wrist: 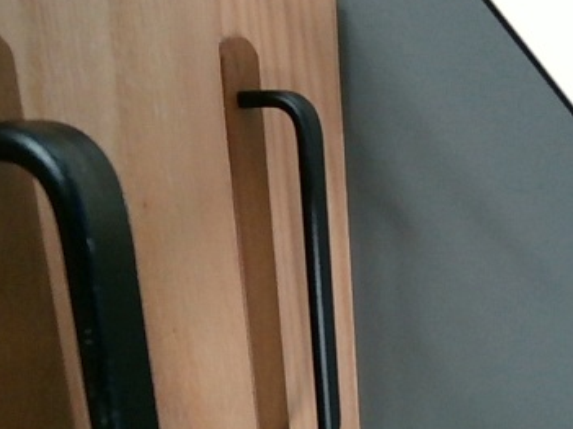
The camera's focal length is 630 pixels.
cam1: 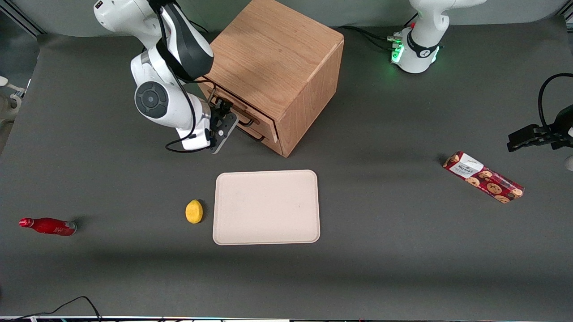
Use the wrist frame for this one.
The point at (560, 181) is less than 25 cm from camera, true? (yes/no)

No.

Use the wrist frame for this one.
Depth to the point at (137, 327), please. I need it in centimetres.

Approximately 13.1 cm.

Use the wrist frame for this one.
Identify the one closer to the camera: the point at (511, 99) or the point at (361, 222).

The point at (511, 99).

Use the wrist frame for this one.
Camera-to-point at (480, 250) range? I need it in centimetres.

Approximately 36.5 cm.

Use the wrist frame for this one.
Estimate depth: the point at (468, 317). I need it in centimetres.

Approximately 37.6 cm.

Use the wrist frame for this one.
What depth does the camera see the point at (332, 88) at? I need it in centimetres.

Approximately 37.0 cm.

